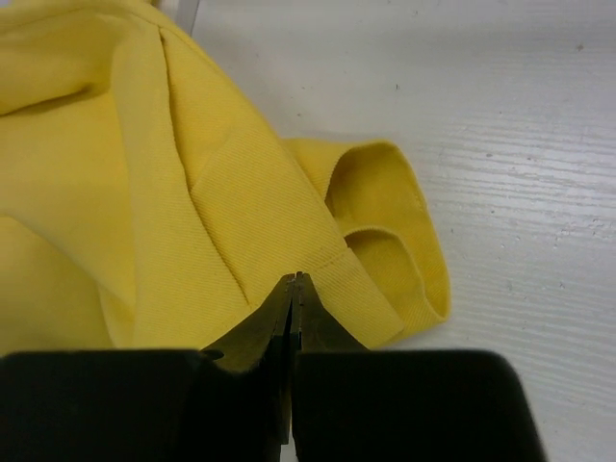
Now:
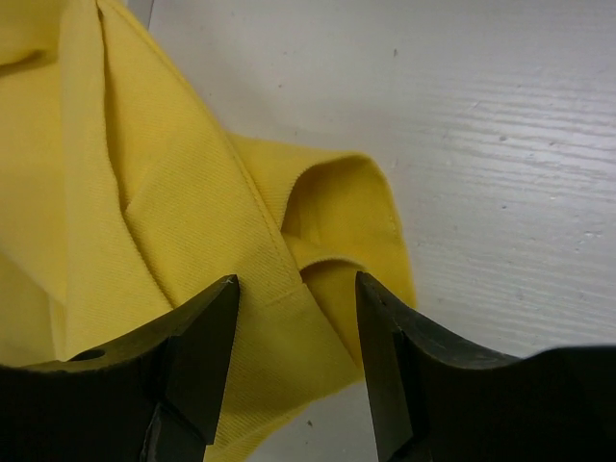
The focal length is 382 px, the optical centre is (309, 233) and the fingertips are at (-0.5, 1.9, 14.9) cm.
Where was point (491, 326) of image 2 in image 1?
[486, 314]
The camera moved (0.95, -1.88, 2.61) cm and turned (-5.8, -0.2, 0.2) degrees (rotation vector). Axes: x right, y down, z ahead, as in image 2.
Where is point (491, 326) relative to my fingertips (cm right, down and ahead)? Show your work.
Same point in image 1: (486, 314)
Lens distortion: small
Corrected for the turn = (486, 314) rotated by (5.8, 0.2, -0.2) degrees = (485, 274)
Parallax in y = 274 - 326 = -52 px
Pixels from centre = 274 - 233 = 41 px
Depth = (focal length · move down - pixels from centre · move ahead) / parallax = (382 · (-1.88) - 41 · 2.61) / (-52) = (-718.16 - 107.01) / (-52) = -825.17 / (-52) = 15.9 cm
Right of the camera = (x - centre x) · depth / focal length = (491 - 309) · 15.9 / 382 = 7.6 cm
Down from the camera = (y - centre y) · depth / focal length = (326 - 233) · 15.9 / 382 = 3.9 cm
Offset = (right, down, depth) - fingertips = (7.6, 3.9, 15.9) - (-0.5, 1.9, 14.9) = (8.1, 2.0, 1.0) cm
Is that point where the fingertips would close? no
